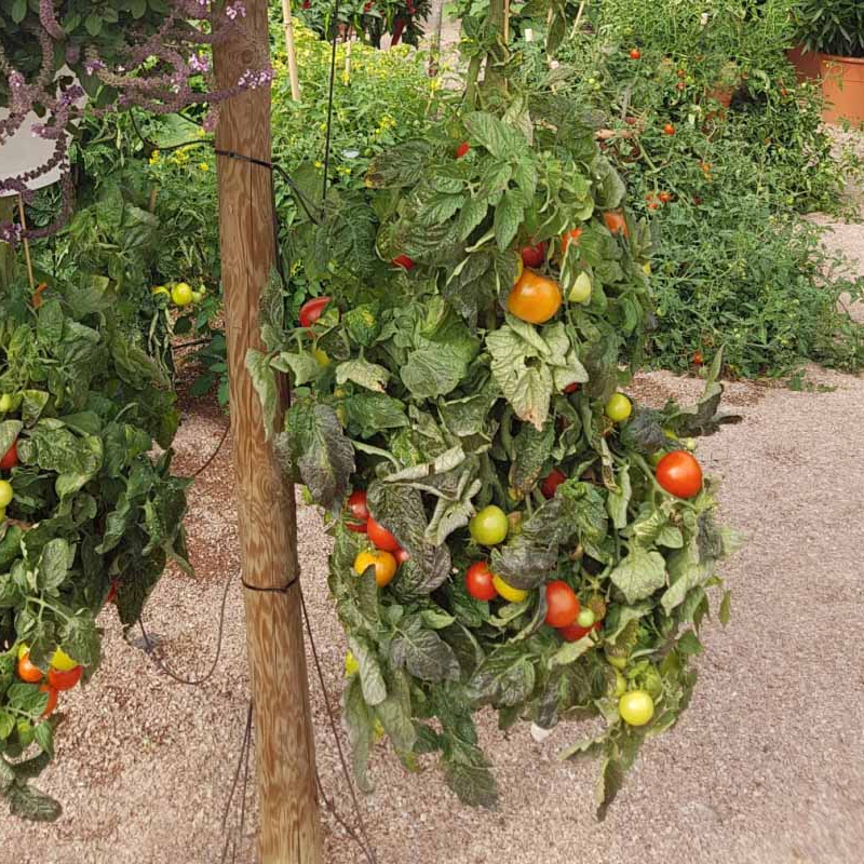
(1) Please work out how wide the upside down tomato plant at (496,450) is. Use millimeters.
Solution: 564 mm
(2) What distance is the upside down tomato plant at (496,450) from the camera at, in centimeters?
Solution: 200.0 cm
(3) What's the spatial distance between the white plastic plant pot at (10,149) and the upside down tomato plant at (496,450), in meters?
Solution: 0.743 m
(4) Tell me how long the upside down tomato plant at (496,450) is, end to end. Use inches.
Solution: 36.1 in
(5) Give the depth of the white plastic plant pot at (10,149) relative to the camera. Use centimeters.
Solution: 196.8 cm
